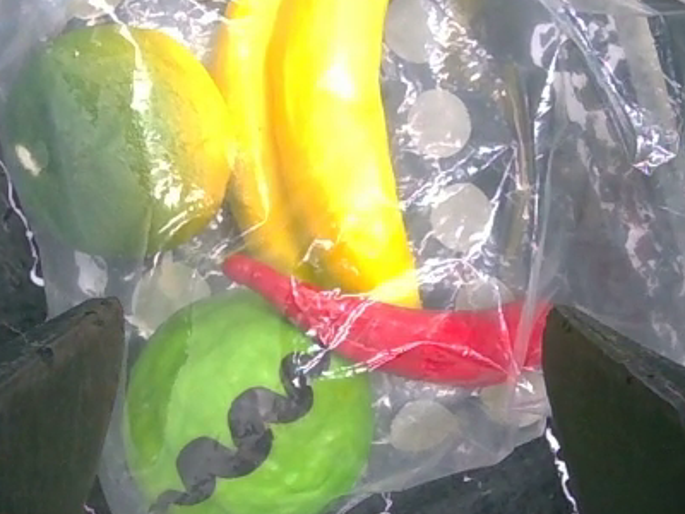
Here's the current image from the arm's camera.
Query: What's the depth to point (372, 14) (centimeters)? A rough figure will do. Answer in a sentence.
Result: From where the picture was taken, point (372, 14) is about 24 centimeters away.
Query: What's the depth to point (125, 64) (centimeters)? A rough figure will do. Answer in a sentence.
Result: From where the picture was taken, point (125, 64) is about 21 centimeters away.
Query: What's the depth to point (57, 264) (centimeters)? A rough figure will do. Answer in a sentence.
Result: From where the picture was taken, point (57, 264) is about 24 centimeters away.
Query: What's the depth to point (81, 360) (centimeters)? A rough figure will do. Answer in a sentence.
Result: From where the picture was taken, point (81, 360) is about 12 centimeters away.
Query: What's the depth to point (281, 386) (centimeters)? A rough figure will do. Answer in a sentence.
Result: From where the picture was taken, point (281, 386) is about 22 centimeters away.
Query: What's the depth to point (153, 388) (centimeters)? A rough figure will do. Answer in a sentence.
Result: From where the picture was taken, point (153, 388) is about 22 centimeters away.
